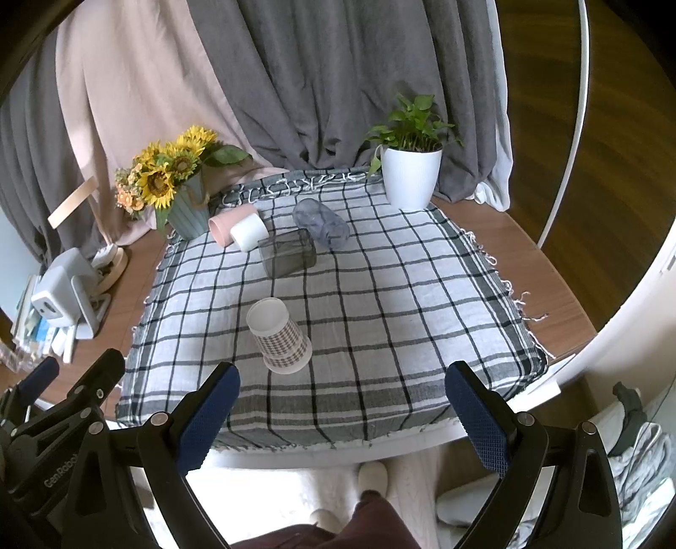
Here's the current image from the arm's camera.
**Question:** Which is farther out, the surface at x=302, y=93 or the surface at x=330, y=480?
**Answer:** The surface at x=330, y=480

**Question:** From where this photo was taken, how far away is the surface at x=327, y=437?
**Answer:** Approx. 31 centimeters

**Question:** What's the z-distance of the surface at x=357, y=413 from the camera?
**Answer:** Approx. 30 centimeters

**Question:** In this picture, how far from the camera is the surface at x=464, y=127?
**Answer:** Approx. 45 centimeters

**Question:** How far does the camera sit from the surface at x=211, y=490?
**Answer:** Approx. 76 centimeters

